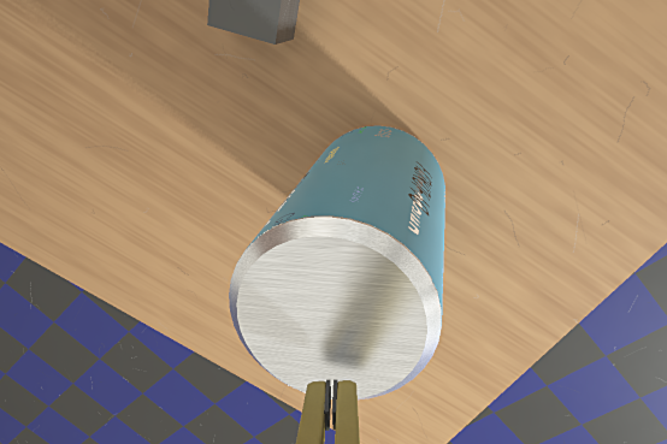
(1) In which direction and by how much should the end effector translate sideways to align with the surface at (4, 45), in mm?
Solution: 163 mm to the left.
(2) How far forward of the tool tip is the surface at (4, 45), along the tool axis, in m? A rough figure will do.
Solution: 0.16 m.
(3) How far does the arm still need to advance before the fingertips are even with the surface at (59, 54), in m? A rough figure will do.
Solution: 0.15 m.
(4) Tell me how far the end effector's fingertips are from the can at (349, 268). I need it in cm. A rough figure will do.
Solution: 4 cm.
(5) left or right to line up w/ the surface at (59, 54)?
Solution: Left.
